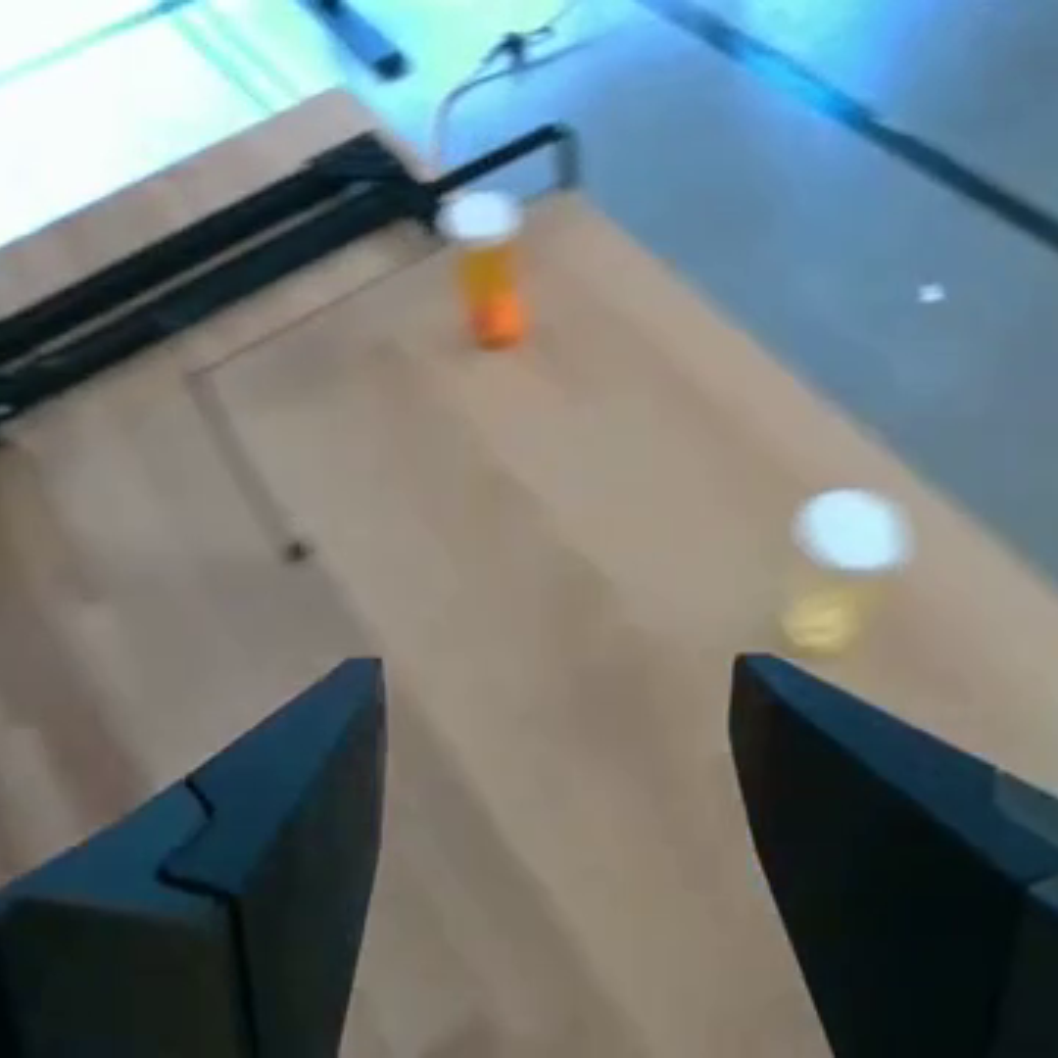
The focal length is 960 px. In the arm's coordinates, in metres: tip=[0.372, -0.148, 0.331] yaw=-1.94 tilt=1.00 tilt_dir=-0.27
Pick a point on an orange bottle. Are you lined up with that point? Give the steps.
Orange bottle: at (480, 218)
Where the gripper would land if it went straight down: (624, 1005)
Offset right in the image ≈ -0.031 m
Offset up in the image ≈ 0.259 m
Image right, in the arm's axes = (cos(yaw), sin(yaw)) = (cos(-1.94), sin(-1.94)) = (-0.361, -0.933)
Image up, in the arm's axes = (-sin(yaw), cos(yaw)) = (0.933, -0.361)
Move = offset right × image right + offset up × image up = -0.031 × (-0.361, -0.933) + 0.259 × (0.933, -0.361) = (0.253, -0.065) m
Goal = tip + move = (0.372, -0.148) + (0.253, -0.065) = (0.625, -0.213) m
Distance to move = √(0.253² + (-0.065)²) = 0.261 m
Lined up (within 0.02 m)? 0.261 ≥ 0.02, so no
